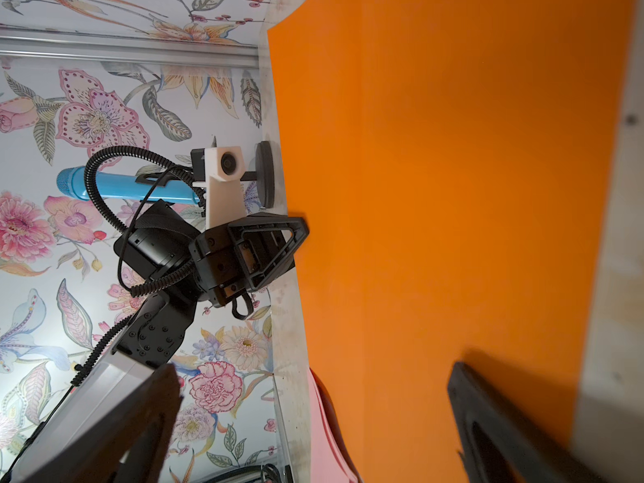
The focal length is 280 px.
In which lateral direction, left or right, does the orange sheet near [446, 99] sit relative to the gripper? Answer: right
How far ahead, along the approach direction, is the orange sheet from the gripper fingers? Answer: ~0.031 m
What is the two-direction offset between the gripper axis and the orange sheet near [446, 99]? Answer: 0.041 m to the right, 0.083 m up
